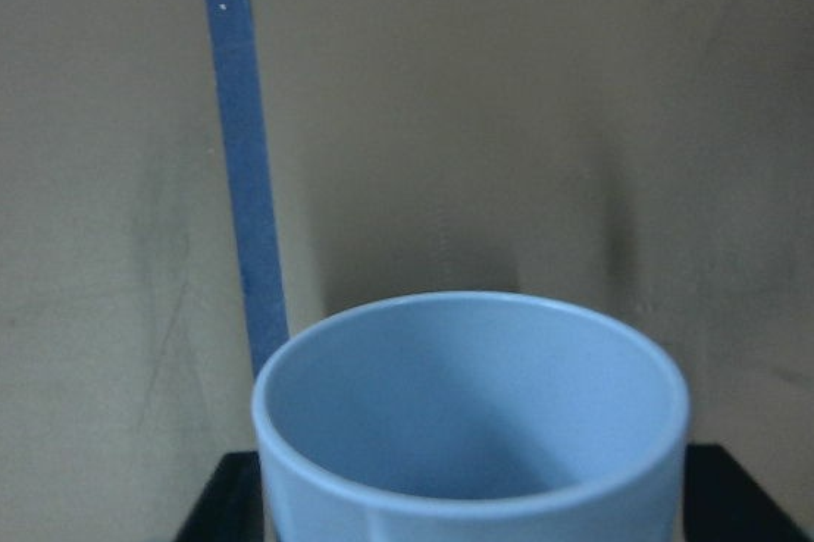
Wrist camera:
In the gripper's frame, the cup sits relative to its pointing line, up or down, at 6 mm up.
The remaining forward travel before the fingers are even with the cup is 5 mm.
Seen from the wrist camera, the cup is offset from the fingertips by 6 mm left.
